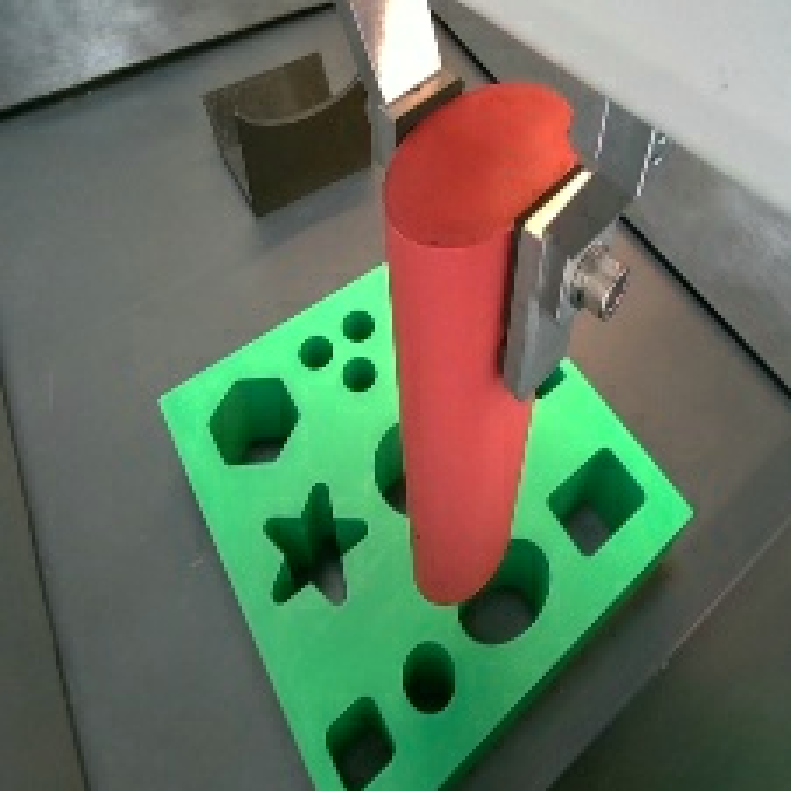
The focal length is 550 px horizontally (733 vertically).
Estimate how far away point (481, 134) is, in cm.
13.6
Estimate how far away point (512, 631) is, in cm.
32.7
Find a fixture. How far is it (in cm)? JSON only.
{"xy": [288, 134], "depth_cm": 45.8}
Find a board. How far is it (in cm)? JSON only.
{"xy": [246, 414], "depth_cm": 36.0}
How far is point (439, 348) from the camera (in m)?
0.137
